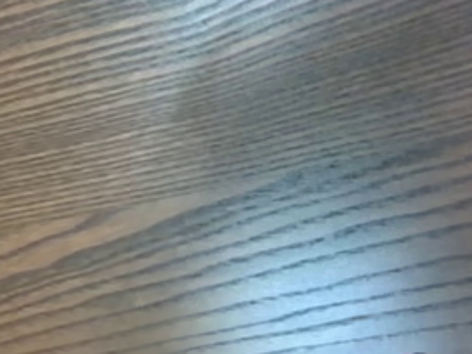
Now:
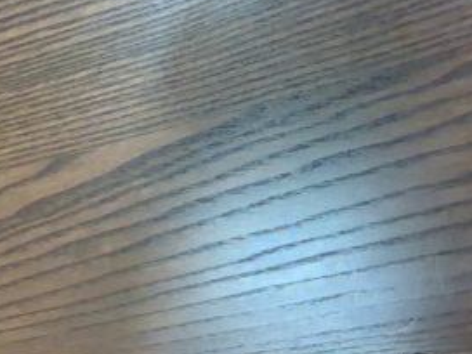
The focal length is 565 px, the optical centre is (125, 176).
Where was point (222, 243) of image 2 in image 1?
[254, 302]
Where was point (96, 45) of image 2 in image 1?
[140, 109]
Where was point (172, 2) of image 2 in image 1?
[215, 73]
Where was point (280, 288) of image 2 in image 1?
[310, 350]
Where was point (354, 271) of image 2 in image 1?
[385, 336]
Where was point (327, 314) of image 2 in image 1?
out of view
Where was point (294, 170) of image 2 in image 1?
[327, 236]
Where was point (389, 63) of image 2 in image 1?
[423, 138]
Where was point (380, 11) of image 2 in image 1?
[416, 89]
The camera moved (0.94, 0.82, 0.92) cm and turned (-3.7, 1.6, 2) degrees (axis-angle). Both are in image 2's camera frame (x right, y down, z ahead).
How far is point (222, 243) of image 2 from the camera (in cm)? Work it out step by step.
Match in image 1: (254, 302)
Lens distortion: small
Without the rotation = (254, 302) rotated by (3.7, -1.6, -2) degrees = (240, 259)
Parallax in x = 240 − 222 = 18 px
Pixels from centre = 240 − 125 = 115 px
Depth = (focal length × move right − pixels from centre × move ahead) ÷ parallax = (565 × 0.94 − 115 × 0.92) ÷ 18 = (531.1 − 105.8) ÷ 18 = 425.3 ÷ 18 = 23.6 cm
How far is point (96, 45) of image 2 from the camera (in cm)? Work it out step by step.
Match in image 1: (140, 109)
Lens distortion: small
Without the rotation = (140, 109) rotated by (3.7, -1.6, -2) degrees = (121, 71)
Parallax in y = 71 − 45 = 26 px
Pixels from centre = 71 − 176 = -105 px
Depth = (focal length × move down − pixels from centre × move ahead) ÷ parallax = (565 × 0.82 − (-105) × 0.92) ÷ 26 = (463.3 − (-96.6)) ÷ 26 = 559.9 ÷ 26 = 21.5 cm
